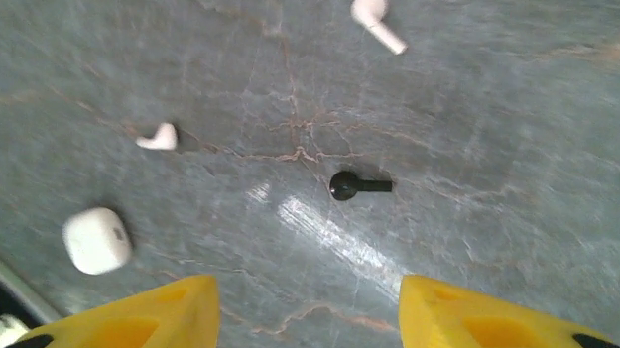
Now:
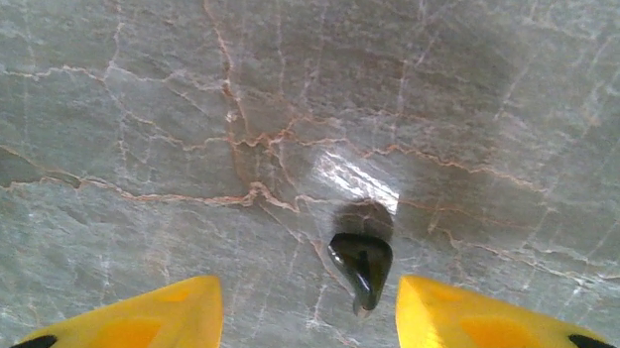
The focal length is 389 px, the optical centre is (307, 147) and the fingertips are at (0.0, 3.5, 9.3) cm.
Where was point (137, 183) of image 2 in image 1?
[244, 149]
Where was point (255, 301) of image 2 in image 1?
[293, 225]
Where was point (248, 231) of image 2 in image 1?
[293, 175]
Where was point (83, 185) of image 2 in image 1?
[218, 151]
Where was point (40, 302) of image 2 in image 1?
[173, 234]
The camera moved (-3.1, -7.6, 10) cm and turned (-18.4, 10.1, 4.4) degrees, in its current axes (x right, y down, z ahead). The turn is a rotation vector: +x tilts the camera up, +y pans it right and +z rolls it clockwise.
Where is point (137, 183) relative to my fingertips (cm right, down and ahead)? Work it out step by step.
In image 1: (244, 149)
Lens distortion: small
With the camera's turn undone = (244, 149) rotated by (18.4, -10.1, -4.4) degrees = (160, 25)
Disparity in y = 25 - 183 = -158 px
Pixels from centre = 25 - 147 = -122 px
Depth = (focal length × move down - pixels from centre × move ahead) / disparity = (389 × (-7.6) - (-122) × 10) / (-158) = (-2956.4 - (-1220)) / (-158) = -1736.4 / (-158) = 11.0 cm
Right of the camera = (x - centre x) × depth / focal length = (137 - 307) × 11.0 / 389 = -4.8 cm
Down from the camera = (y - centre y) × depth / focal length = (183 - 147) × 11.0 / 389 = 1.0 cm
From the fingertips = (right, down, depth) - fingertips = (-4.8, 1.0, 11.0) - (0.0, 3.5, 9.3) = (-4.8, -2.5, 1.7) cm
Between the fingers? no
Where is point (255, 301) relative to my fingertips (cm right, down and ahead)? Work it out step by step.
In image 1: (293, 225)
Lens distortion: small
With the camera's turn undone = (293, 225) rotated by (18.4, -10.1, -4.4) degrees = (225, 102)
Disparity in y = 102 - 301 = -199 px
Pixels from centre = 102 - 147 = -45 px
Depth = (focal length × move down - pixels from centre × move ahead) / disparity = (389 × (-7.6) - (-45) × 10) / (-199) = (-2956.4 - (-450)) / (-199) = -2506.4 / (-199) = 12.6 cm
Right of the camera = (x - centre x) × depth / focal length = (255 - 307) × 12.6 / 389 = -1.7 cm
Down from the camera = (y - centre y) × depth / focal length = (301 - 147) × 12.6 / 389 = 5.0 cm
From the fingertips = (right, down, depth) - fingertips = (-1.7, 5.0, 12.6) - (0.0, 3.5, 9.3) = (-1.7, 1.5, 3.3) cm
Between the fingers? no
